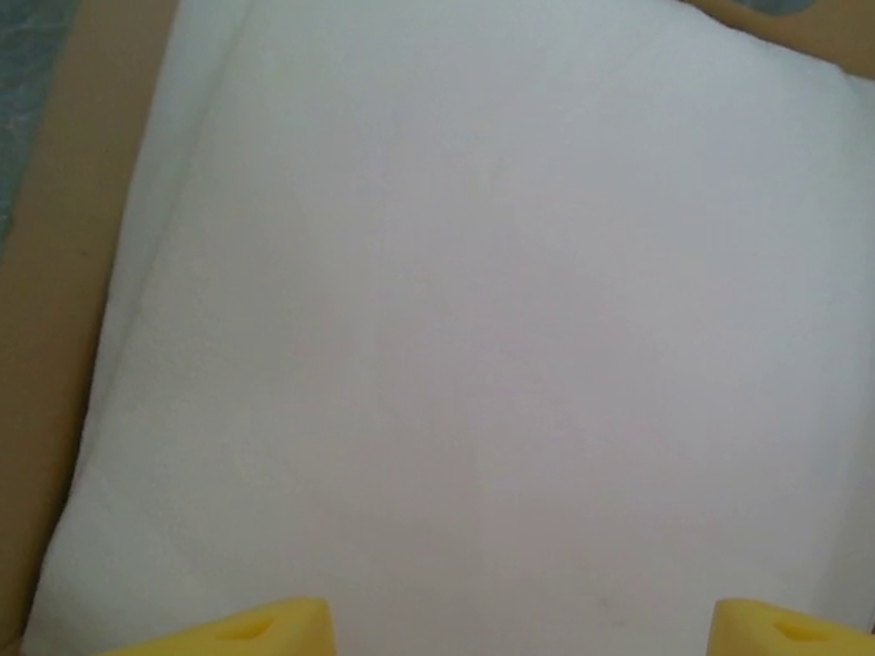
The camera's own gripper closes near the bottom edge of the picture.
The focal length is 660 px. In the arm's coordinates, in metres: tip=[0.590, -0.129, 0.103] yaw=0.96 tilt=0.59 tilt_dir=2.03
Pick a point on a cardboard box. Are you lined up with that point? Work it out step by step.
Cardboard box: pixel (39, 318)
Spot straight below the gripper: (444, 553)
Gap right in the image ≈ -0.075 m
Gap up in the image ≈ 0.048 m
Image right, in the arm's axes = (cos(yaw), sin(yaw)) = (cos(0.96), sin(0.96)) = (0.574, 0.819)
Image up, in the arm's axes = (-sin(yaw), cos(yaw)) = (-0.819, 0.574)
Move = gap right * image right + gap up * image up = -0.075 * (0.574, 0.819) + 0.048 * (-0.819, 0.574) = (-0.082, -0.034) m
Goal = tip + move = (0.590, -0.129) + (-0.082, -0.034) = (0.508, -0.163) m
Distance to move = sqrt((-0.082)^2 + (-0.034)^2) = 0.089 m
Lined up (within 0.02 m)? 0.089 >= 0.02, so no
